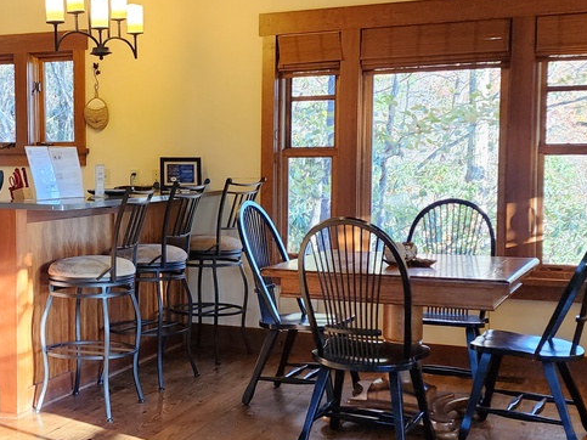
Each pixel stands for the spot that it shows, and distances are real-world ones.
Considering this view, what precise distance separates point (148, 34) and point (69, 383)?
8.34ft

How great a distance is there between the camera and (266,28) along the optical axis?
5.63 m

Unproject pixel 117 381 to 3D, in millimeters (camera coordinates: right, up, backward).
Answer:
(-979, -898, -4778)

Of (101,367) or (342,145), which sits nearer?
(101,367)

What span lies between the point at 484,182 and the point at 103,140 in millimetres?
2539

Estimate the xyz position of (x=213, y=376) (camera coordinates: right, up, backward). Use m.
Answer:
(-0.47, -0.90, -5.03)

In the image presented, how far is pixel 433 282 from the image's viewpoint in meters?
3.70

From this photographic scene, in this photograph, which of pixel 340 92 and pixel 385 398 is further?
pixel 340 92

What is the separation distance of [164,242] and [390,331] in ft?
3.91

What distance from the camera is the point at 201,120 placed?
5.83 meters

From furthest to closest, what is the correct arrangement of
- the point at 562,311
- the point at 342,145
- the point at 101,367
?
the point at 342,145, the point at 101,367, the point at 562,311

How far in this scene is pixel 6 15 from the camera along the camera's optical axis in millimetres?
6132

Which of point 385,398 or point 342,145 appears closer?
point 385,398

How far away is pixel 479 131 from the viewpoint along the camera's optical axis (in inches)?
212

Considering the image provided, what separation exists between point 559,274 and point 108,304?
99.3 inches

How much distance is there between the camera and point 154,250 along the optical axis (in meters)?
4.59

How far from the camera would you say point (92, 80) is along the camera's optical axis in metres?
6.04

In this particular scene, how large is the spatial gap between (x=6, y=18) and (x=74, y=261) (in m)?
2.80

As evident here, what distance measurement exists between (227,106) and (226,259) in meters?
1.10

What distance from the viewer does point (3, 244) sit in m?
3.98

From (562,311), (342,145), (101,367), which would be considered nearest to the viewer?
(562,311)

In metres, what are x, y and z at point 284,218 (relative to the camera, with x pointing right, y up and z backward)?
(-0.07, 0.01, -5.75)

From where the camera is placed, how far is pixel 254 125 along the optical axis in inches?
225
